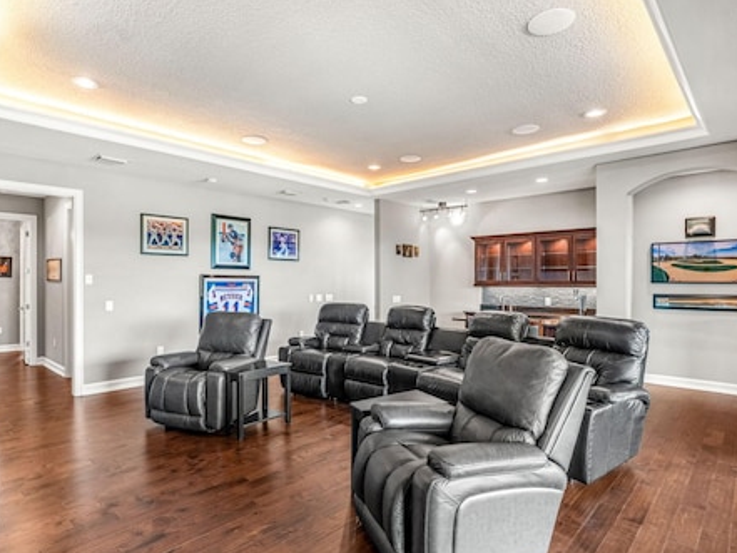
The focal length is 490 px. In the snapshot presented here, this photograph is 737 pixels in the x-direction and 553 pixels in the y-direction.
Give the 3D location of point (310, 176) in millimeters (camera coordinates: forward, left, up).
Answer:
(6561, 791, 1346)

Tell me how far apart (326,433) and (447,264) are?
553cm

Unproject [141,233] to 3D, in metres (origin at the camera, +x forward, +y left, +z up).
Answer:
(6.00, 2.83, 0.54)

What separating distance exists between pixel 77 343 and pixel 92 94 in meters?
2.92

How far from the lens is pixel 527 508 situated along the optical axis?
2019 mm

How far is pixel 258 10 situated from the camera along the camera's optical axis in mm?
2694

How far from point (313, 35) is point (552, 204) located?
5.71 meters

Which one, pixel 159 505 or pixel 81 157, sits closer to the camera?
pixel 159 505

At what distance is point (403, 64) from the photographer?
3.39 meters

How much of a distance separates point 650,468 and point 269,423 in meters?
3.04

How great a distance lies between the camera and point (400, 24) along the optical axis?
2858 mm

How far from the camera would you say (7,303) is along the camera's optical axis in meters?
8.62

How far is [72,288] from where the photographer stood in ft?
18.2

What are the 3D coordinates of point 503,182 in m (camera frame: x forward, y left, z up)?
(6.56, -1.80, 1.24)

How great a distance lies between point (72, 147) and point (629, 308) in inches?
232

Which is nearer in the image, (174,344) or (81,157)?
(81,157)

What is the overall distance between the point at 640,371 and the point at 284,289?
5369 millimetres

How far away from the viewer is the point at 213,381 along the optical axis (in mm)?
3943

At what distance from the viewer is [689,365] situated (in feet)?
19.3

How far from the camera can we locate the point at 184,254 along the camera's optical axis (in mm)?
6432

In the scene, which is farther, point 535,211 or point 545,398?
point 535,211

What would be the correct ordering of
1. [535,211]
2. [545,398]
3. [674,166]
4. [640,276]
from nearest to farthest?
1. [545,398]
2. [674,166]
3. [640,276]
4. [535,211]

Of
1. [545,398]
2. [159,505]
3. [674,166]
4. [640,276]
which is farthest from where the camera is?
[640,276]
